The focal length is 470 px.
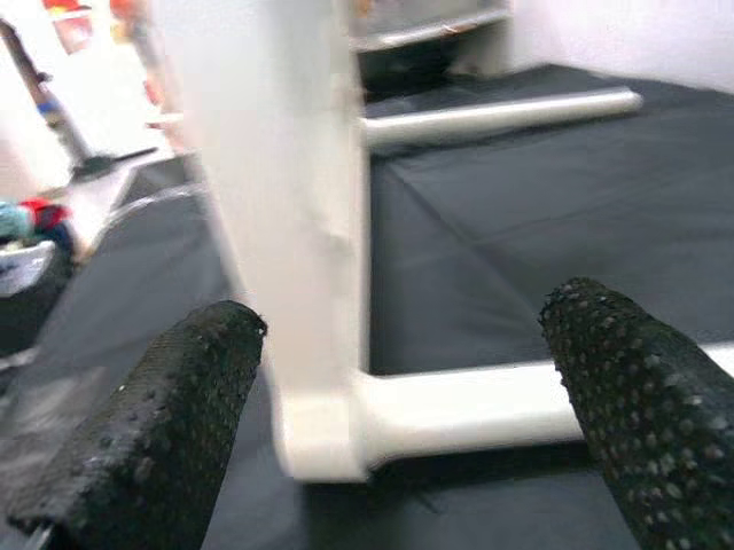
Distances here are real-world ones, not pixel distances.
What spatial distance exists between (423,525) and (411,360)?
4.43 inches

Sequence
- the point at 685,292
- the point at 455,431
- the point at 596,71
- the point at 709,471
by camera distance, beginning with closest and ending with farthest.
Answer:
the point at 709,471, the point at 455,431, the point at 685,292, the point at 596,71

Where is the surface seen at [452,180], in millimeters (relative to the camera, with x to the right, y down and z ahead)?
(98, -113, 559)

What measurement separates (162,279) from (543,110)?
0.540 m

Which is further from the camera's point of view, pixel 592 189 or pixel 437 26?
pixel 437 26

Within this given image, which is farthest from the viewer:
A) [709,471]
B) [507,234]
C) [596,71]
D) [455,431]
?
[596,71]

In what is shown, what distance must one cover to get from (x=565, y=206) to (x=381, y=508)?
0.353 m

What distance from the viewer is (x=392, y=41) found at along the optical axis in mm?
973

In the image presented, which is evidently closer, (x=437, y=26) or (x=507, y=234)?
(x=507, y=234)

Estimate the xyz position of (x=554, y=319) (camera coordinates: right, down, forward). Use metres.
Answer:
(0.038, 0.009, 0.096)

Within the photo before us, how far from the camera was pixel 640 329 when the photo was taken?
0.074 metres

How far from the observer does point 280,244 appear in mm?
173

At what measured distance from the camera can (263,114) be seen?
0.437ft

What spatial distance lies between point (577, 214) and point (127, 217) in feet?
1.860

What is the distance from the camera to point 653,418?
6.6cm

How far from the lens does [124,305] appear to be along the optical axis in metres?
0.443

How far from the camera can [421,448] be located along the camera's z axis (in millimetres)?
235

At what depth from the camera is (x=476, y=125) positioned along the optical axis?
65.1cm

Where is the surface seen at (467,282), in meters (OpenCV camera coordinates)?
(0.079, 0.007, 0.380)

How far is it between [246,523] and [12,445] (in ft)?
0.639

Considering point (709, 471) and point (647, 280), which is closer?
point (709, 471)

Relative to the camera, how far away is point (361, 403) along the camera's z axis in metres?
0.237

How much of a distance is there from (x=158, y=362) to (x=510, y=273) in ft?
1.136
